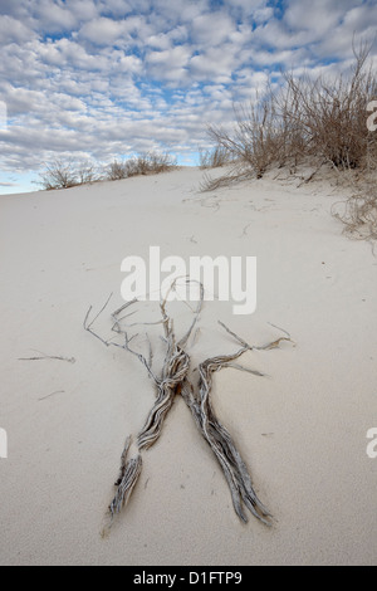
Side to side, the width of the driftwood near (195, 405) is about 2.1ft.
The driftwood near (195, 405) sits 4.3ft from the camera.
